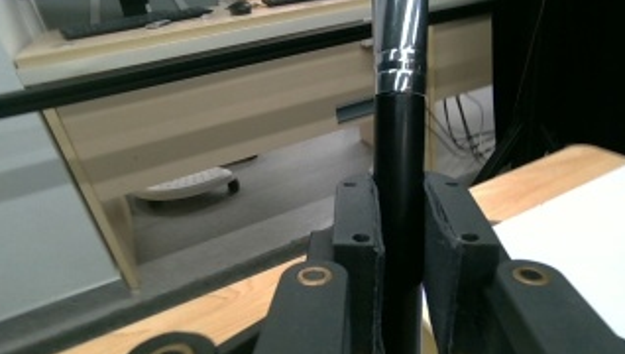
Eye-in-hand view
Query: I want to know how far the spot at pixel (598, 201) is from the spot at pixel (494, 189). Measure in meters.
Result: approx. 0.114 meters
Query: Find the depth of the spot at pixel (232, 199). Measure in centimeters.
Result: approx. 190.4 centimeters
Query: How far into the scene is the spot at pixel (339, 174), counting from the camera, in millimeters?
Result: approx. 1958 millimeters
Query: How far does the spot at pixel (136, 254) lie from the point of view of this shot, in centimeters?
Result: approx. 164.1 centimeters
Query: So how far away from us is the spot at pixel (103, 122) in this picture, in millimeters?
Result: approx. 1235 millimeters
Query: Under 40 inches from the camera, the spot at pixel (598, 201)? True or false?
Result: true
